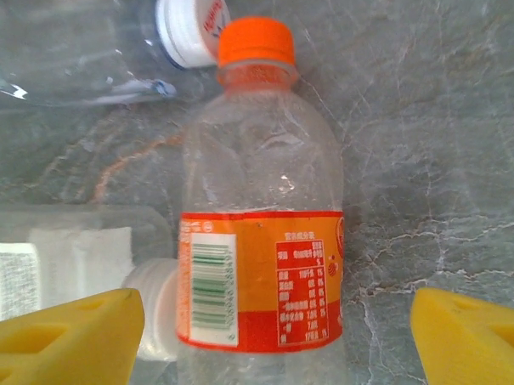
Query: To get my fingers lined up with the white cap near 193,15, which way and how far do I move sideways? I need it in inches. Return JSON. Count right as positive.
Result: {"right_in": -1.2}
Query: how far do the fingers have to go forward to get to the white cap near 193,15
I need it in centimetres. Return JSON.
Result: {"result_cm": 7.1}
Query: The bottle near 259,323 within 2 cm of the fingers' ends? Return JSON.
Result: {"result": true}
